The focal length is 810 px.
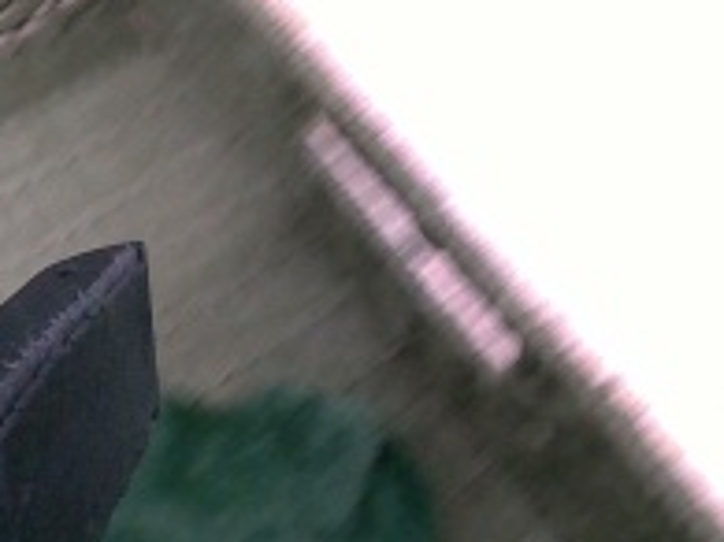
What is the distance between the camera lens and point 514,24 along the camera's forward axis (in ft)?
1.055

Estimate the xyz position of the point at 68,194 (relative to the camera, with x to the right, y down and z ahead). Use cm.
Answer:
(-10.4, -2.7, 29.1)

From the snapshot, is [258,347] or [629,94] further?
[629,94]

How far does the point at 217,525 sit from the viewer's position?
0.240m

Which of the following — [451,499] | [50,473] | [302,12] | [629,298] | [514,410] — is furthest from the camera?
[629,298]

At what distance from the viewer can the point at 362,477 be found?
0.800ft

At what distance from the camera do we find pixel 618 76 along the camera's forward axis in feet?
1.015

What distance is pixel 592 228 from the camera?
283 millimetres

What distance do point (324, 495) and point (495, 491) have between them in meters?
0.052

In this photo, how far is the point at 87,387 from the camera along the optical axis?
83 mm

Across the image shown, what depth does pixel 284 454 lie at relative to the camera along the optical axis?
24.7 cm

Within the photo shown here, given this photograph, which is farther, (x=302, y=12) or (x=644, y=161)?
(x=644, y=161)

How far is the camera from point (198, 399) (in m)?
0.261

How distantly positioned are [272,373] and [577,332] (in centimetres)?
13.5

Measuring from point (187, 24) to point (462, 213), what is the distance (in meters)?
0.169

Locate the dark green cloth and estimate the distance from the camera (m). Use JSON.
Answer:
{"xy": [261, 536], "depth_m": 0.239}

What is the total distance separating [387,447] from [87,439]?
0.175 m

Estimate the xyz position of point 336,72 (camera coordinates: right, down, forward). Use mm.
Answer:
(-5, -41, 166)
